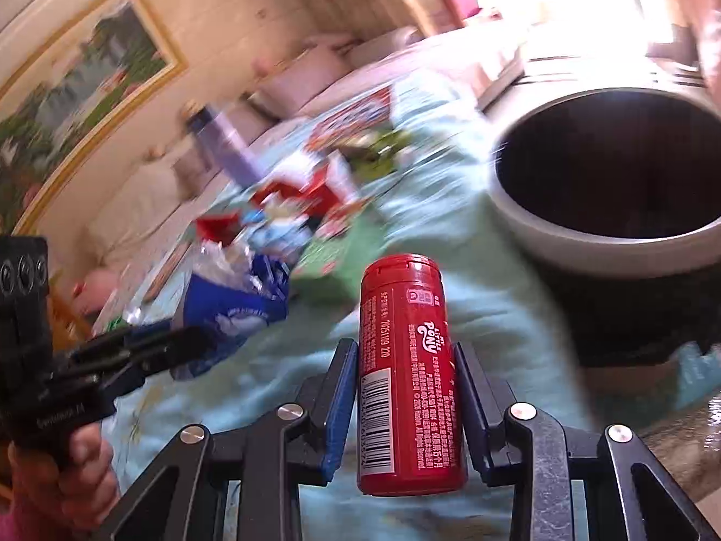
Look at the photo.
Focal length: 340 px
[request] To grasp the red cylindrical container, what opening width is needed, in cm? Format: JSON
[reply] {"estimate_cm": 3.1}
[request] Give me the range from the camera to the red cylindrical container. Answer in cm. Format: JSON
[reply] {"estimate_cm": 9.4}
[request] Could you estimate how far the dark liner is from the camera, in cm? Format: JSON
[reply] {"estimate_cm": 25.5}
[request] The dark liner near x=624, y=182 from the red cylindrical container near x=409, y=378, distance, in cm? Format: JSON
[reply] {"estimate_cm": 28.2}
